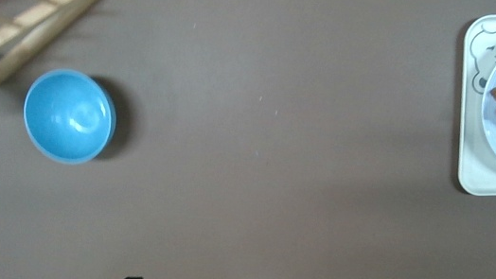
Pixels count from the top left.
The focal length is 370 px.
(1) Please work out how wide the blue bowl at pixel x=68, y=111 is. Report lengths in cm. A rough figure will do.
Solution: 14 cm.
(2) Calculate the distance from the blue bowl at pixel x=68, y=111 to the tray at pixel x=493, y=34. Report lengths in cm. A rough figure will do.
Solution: 66 cm.
